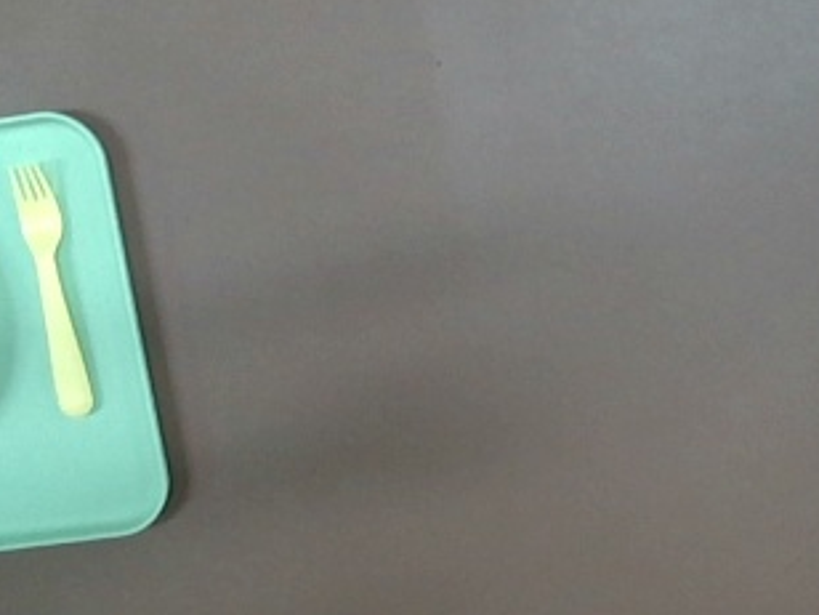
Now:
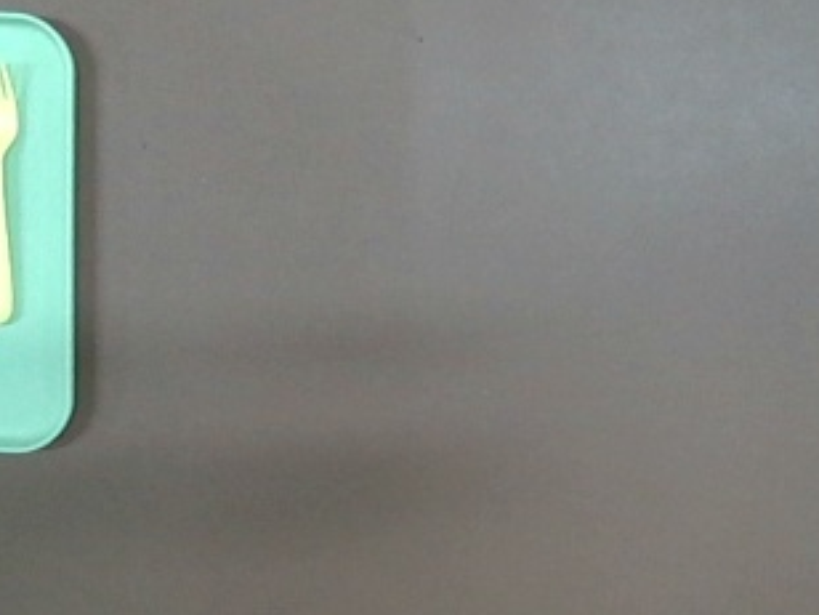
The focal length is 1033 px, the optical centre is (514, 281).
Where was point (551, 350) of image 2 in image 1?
[623, 346]
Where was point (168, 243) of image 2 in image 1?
[230, 309]
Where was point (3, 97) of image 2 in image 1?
[43, 196]
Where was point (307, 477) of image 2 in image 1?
[406, 511]
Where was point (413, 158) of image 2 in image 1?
[453, 183]
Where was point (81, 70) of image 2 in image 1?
[112, 156]
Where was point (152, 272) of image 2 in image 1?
[220, 340]
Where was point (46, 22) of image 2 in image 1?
[69, 116]
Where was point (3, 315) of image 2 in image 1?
[86, 406]
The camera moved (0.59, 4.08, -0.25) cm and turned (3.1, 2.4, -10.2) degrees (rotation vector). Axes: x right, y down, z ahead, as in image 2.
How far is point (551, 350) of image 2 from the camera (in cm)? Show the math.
In image 1: (623, 346)
Lens distortion: small
With the camera's turn undone = (623, 346) rotated by (-3.1, -2.4, 10.2) degrees = (562, 416)
Parallax in y = 416 - 350 = 66 px
Pixels from centre = 416 - 281 = 135 px
Depth = (focal length × move down - pixels from centre × move ahead) / parallax = (1033 × 4.08 - 135 × (-0.25)) / 66 = (4214.64 - (-33.75)) / 66 = 4248.39 / 66 = 64.4 cm
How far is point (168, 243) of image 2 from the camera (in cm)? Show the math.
In image 1: (230, 309)
Lens distortion: small
With the camera's turn undone = (230, 309) rotated by (-3.1, -2.4, 10.2) degrees = (177, 310)
Parallax in y = 310 - 243 = 67 px
Pixels from centre = 310 - 281 = 29 px
Depth = (focal length × move down - pixels from centre × move ahead) / parallax = (1033 × 4.08 - 29 × (-0.25)) / 67 = (4214.64 - (-7.25)) / 67 = 4221.89 / 67 = 63.0 cm
